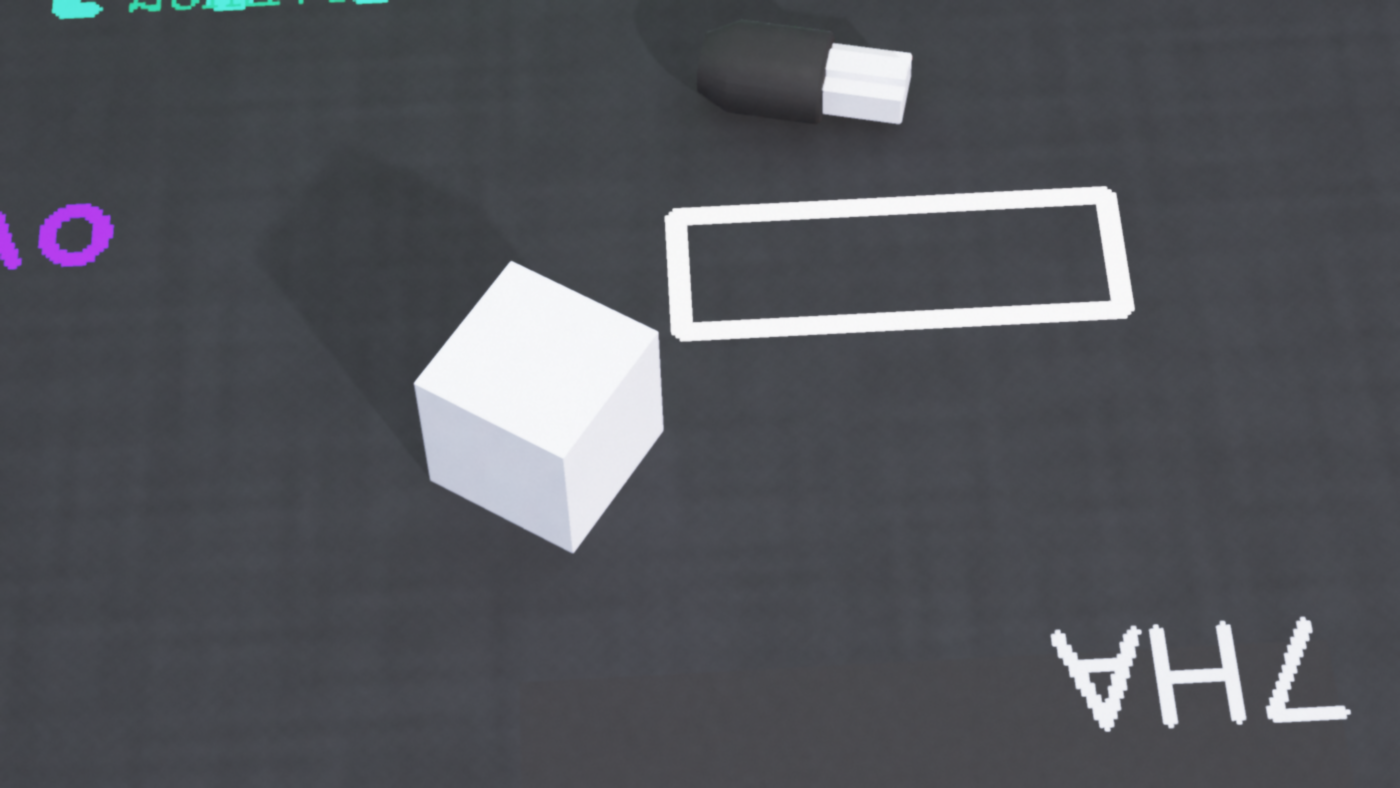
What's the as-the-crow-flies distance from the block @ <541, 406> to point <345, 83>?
~10.8 cm
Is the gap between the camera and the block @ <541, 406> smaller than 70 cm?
yes
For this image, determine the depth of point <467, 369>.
~51.4 cm
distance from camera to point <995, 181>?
~57.2 cm
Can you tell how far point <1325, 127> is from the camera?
~57.8 cm
